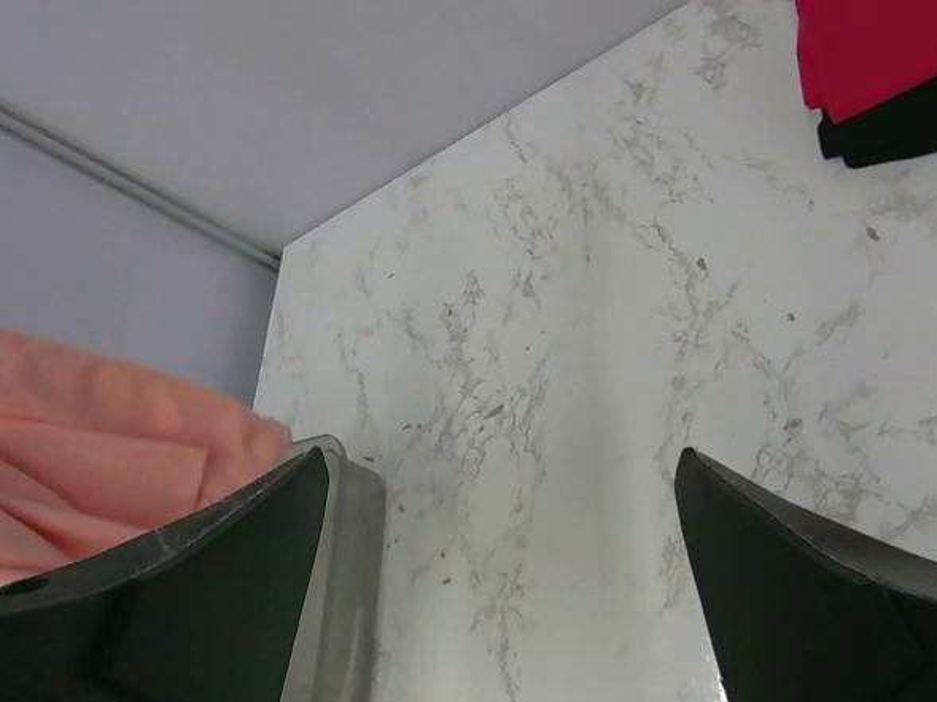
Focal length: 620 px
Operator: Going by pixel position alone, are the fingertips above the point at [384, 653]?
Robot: yes
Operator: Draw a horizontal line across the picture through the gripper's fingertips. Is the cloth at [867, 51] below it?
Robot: no
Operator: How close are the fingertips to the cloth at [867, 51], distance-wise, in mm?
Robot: ~434 millimetres
